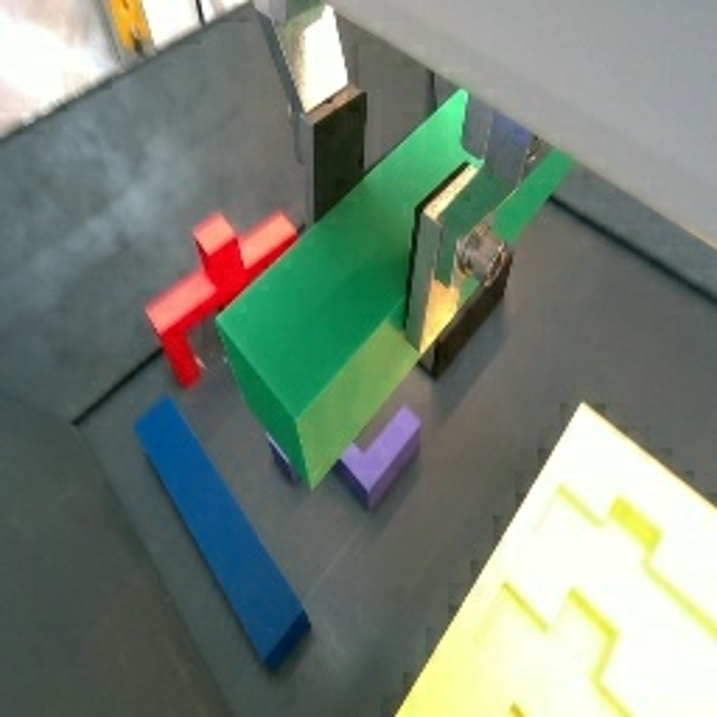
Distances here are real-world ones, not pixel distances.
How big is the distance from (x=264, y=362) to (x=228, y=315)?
1.7cm

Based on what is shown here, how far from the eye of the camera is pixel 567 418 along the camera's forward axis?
407 mm

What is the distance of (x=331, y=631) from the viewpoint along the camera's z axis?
1.094 ft

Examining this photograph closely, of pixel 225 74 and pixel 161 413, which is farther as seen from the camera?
pixel 225 74

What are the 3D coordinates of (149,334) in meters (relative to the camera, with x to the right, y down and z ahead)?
(-0.214, -0.022, 0.466)

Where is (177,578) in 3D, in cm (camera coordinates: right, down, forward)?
(-14.2, 13.4, 35.9)

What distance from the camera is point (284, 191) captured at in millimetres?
539

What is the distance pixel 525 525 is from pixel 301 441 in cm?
24.4

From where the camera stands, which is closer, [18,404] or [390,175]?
[390,175]

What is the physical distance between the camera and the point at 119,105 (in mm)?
448

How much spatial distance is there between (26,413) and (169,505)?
15.0cm

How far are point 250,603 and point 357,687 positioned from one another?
0.090m

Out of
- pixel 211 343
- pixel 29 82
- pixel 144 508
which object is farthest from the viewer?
pixel 29 82

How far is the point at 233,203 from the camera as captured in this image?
50.9 centimetres

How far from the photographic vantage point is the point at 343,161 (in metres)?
0.143

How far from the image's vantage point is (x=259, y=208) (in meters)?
0.523

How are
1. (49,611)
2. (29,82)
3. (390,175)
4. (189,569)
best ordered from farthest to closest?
(29,82)
(189,569)
(49,611)
(390,175)

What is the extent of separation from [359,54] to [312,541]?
45.8 centimetres

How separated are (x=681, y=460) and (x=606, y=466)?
11.5cm

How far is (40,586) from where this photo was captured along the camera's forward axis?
11.49 inches

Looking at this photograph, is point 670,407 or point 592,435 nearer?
point 592,435

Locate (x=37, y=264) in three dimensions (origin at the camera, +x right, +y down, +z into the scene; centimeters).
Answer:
(-29.7, -6.9, 41.3)

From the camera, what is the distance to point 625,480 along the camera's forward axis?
12.57 inches
